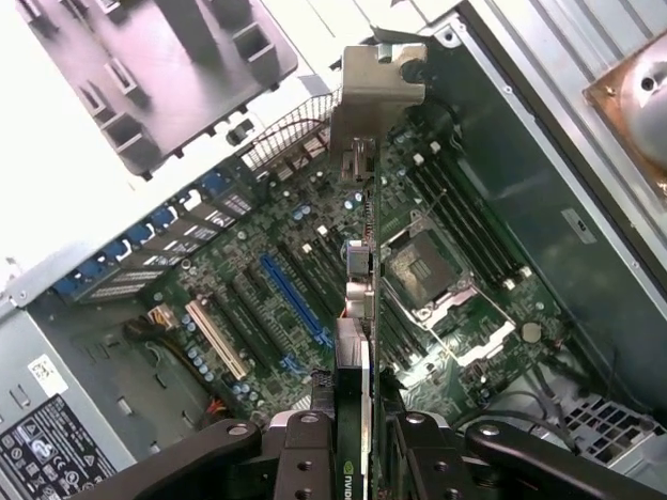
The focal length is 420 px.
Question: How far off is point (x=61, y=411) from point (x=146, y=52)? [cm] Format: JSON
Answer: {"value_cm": 35.0}

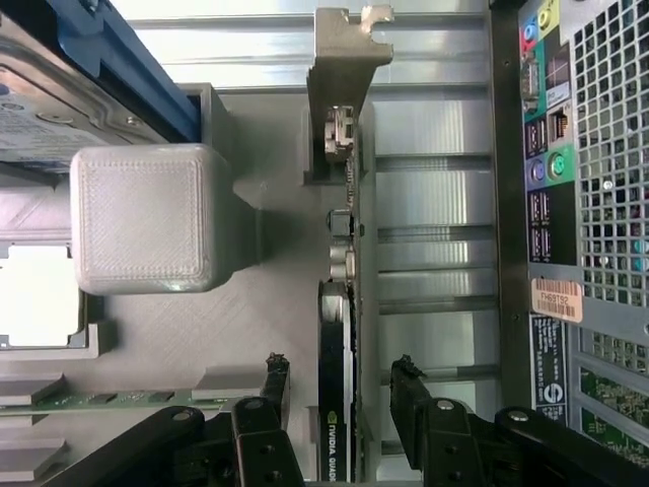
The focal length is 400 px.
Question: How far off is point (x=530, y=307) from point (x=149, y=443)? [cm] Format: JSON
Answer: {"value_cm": 19.1}

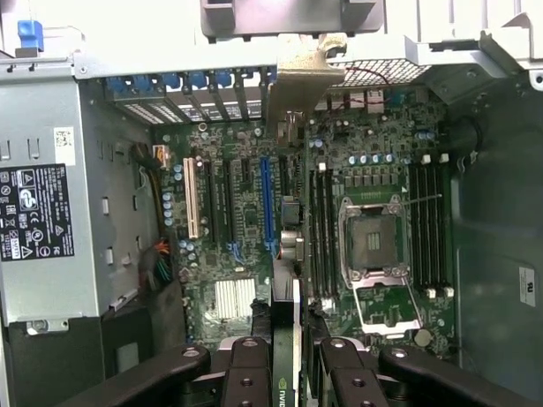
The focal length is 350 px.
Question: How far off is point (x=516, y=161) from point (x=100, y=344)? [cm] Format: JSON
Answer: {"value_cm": 34.6}

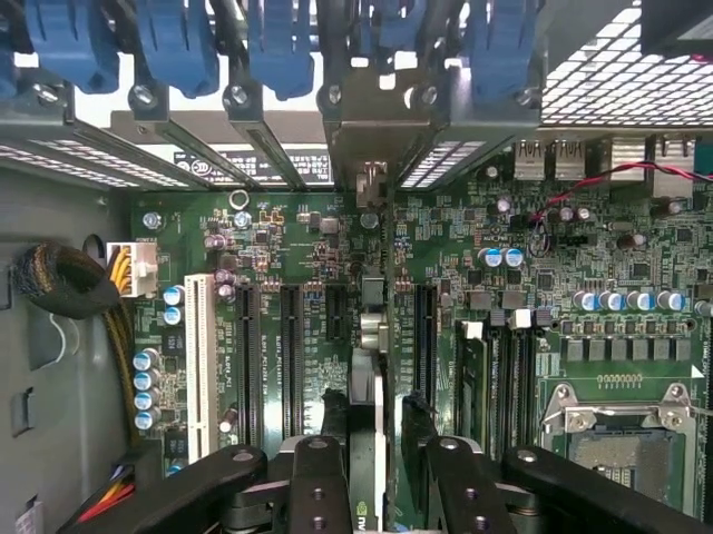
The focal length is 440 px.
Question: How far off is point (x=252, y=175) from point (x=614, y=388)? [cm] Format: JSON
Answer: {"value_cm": 19.4}

